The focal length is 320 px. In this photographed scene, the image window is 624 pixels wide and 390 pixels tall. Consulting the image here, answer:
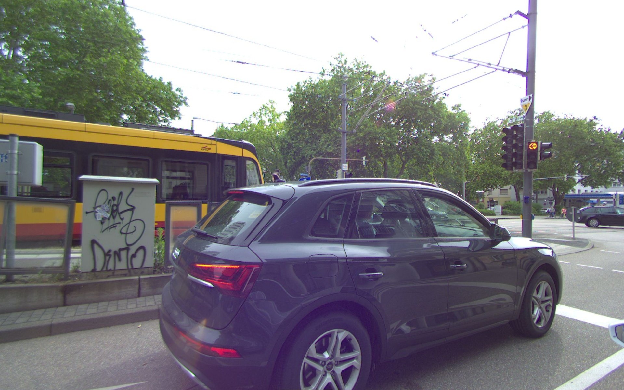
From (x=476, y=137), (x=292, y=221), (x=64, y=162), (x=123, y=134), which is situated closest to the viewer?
(x=292, y=221)

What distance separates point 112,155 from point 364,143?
30030mm

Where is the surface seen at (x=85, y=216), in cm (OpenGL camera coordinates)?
(-281, -22, -393)

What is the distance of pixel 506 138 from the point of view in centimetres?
1010

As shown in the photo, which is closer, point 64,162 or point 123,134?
point 64,162

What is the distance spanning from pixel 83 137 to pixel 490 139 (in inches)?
3189

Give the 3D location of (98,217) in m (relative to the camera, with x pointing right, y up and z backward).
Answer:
(-2.69, -0.24, -3.99)

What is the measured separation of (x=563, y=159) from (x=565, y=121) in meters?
6.90

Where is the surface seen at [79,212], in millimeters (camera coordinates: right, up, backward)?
(-2877, -177, -3923)

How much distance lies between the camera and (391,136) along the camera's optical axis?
35319mm

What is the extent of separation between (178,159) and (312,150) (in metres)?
34.6

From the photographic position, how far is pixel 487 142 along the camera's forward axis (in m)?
73.4

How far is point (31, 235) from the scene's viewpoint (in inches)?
320

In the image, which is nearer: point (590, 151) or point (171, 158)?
point (171, 158)

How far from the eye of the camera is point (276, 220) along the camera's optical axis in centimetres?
212

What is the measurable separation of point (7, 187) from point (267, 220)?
3.55m

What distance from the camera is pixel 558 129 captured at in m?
59.7

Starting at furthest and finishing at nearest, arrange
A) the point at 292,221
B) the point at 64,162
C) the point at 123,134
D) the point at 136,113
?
the point at 136,113 > the point at 123,134 > the point at 64,162 > the point at 292,221

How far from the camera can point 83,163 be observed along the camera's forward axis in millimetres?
8635

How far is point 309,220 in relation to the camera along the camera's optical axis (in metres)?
2.20

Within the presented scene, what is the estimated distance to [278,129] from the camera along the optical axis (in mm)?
53956

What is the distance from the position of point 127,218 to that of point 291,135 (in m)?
42.0

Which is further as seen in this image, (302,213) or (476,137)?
(476,137)
